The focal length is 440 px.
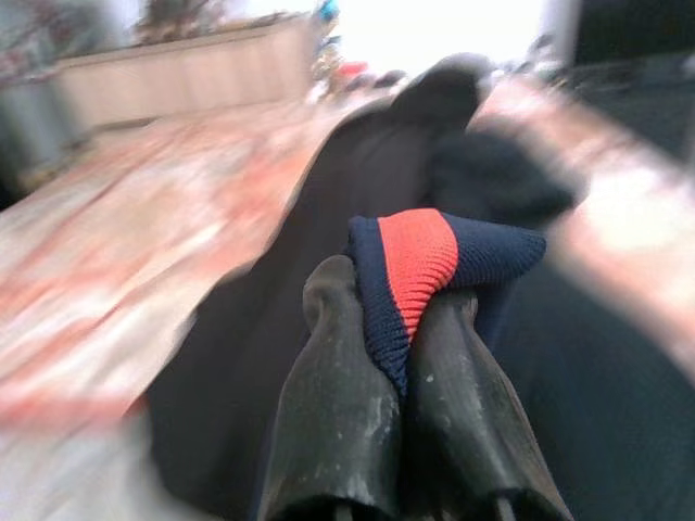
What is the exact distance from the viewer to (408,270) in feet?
0.240

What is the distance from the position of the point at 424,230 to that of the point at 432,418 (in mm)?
36

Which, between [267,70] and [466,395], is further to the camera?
[267,70]

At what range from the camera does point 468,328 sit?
6.8 cm

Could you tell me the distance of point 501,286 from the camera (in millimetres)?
85

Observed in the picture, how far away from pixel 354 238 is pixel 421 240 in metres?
0.014

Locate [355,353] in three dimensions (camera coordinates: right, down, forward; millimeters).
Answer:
(1, 13, 61)

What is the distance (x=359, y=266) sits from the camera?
0.255 ft

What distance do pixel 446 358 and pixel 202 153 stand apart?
0.894m

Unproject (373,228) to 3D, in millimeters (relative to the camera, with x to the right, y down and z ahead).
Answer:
(5, -7, 86)

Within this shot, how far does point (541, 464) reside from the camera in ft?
0.184

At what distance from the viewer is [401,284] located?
0.233 ft

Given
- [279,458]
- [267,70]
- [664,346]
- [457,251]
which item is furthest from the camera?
[267,70]

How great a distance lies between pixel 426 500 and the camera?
0.185 ft

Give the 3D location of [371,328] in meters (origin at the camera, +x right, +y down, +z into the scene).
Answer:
(0.004, 0.010, 0.065)

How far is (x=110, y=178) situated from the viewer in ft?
2.584

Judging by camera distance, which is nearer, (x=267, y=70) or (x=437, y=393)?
(x=437, y=393)

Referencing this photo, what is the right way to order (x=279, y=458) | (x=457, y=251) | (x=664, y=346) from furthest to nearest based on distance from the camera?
(x=664, y=346) > (x=457, y=251) > (x=279, y=458)

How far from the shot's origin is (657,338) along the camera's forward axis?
0.185 m

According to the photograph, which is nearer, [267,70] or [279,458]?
[279,458]

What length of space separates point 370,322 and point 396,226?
25 mm
